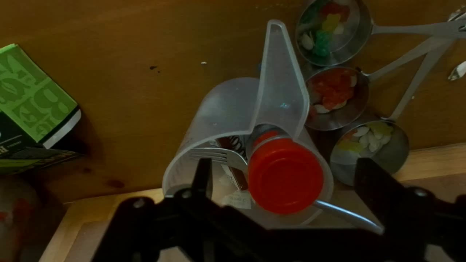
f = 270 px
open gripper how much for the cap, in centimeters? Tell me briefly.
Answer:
The real width of the cap is roughly 5.0 cm.
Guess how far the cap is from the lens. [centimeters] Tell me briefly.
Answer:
The cap lies at roughly 18.5 cm from the camera.
